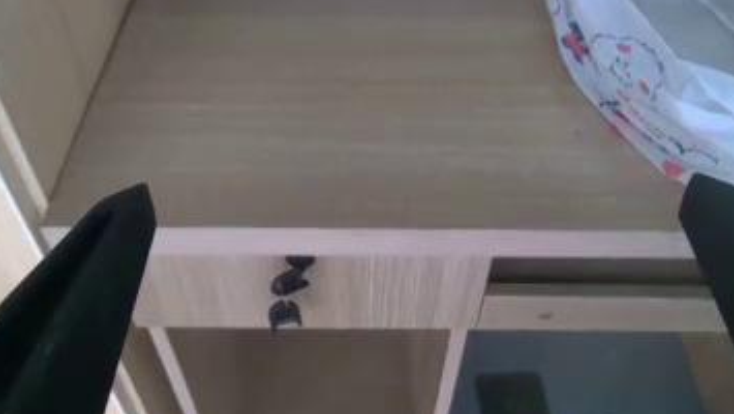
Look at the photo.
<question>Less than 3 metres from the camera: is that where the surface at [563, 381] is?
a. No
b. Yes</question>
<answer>b</answer>
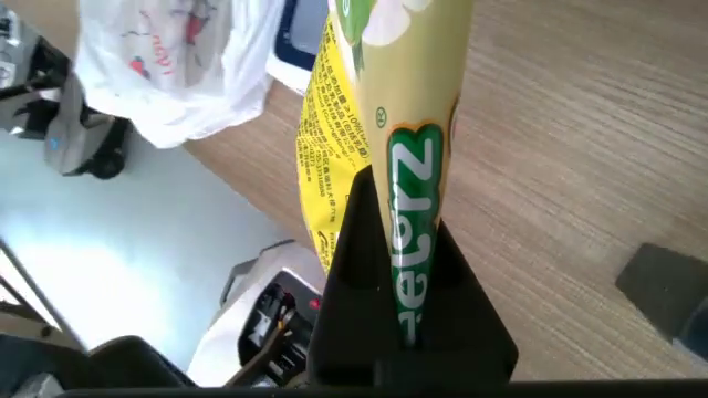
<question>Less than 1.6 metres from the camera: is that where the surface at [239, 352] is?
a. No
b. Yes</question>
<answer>b</answer>
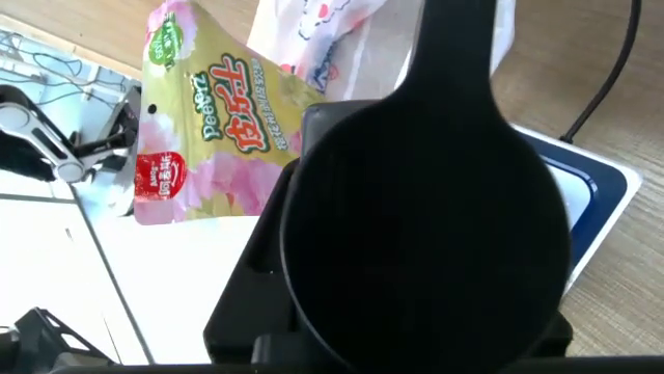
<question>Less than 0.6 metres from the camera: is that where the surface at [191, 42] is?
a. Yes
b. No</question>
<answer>a</answer>
